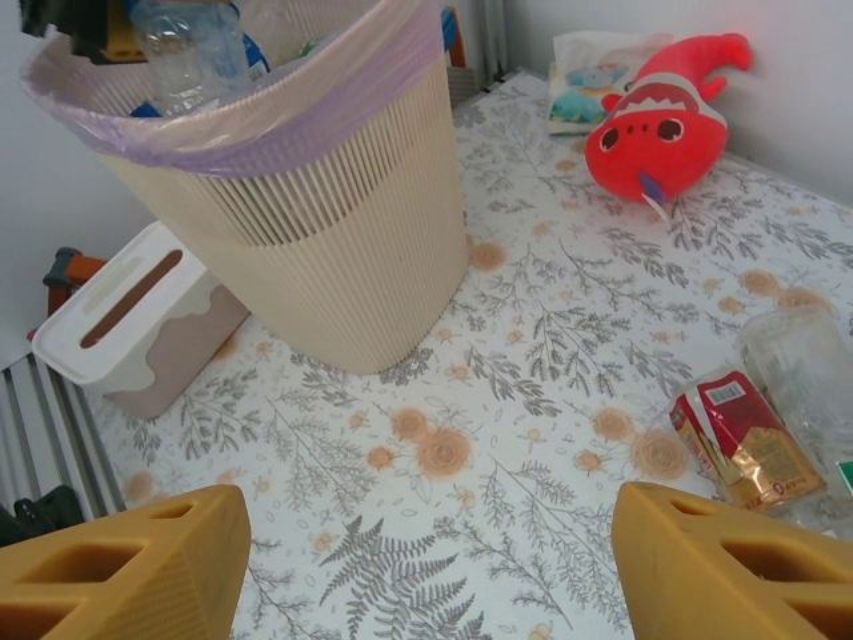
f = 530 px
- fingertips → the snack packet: 33 cm
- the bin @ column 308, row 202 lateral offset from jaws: left by 7 cm
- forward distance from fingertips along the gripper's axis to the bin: 25 cm
